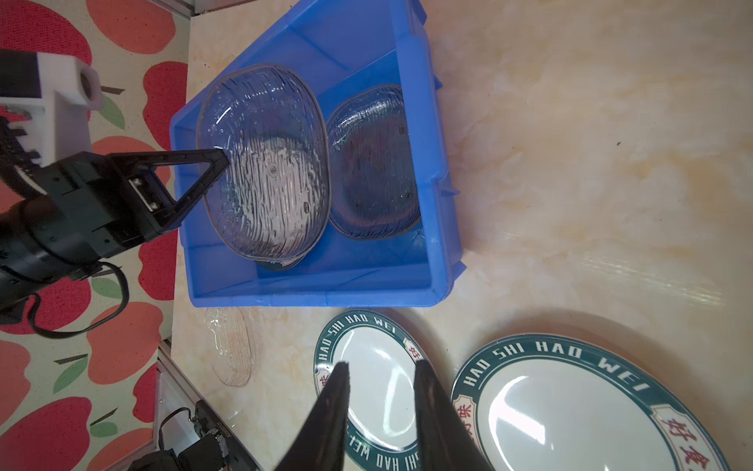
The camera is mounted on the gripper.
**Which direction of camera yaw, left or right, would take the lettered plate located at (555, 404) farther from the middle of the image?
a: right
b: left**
b

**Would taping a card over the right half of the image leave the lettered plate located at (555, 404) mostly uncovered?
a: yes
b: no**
b

